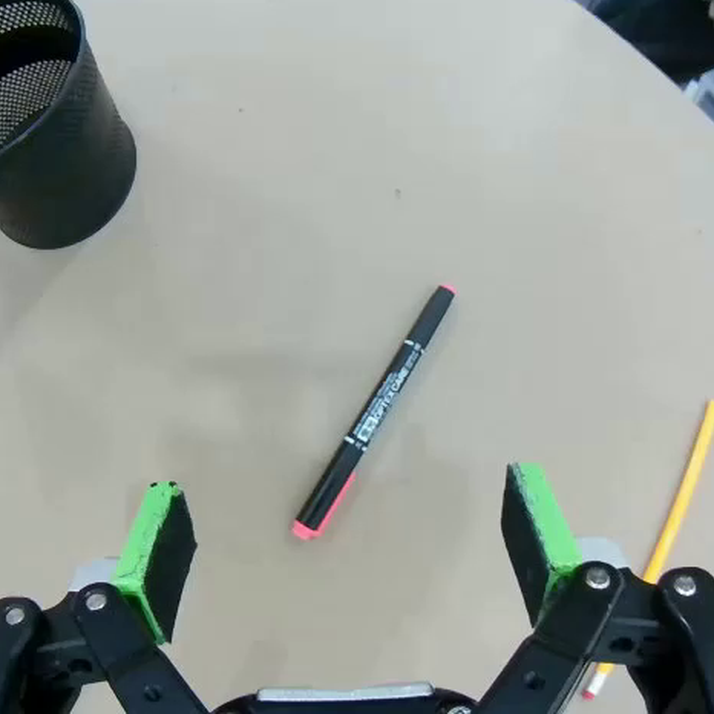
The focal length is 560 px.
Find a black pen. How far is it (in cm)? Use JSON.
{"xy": [328, 492], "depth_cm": 23.7}
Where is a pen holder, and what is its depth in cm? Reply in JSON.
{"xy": [5, 112], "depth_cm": 21.2}
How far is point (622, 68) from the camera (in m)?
0.292
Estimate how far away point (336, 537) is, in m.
0.243
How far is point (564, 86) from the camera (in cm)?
28.3
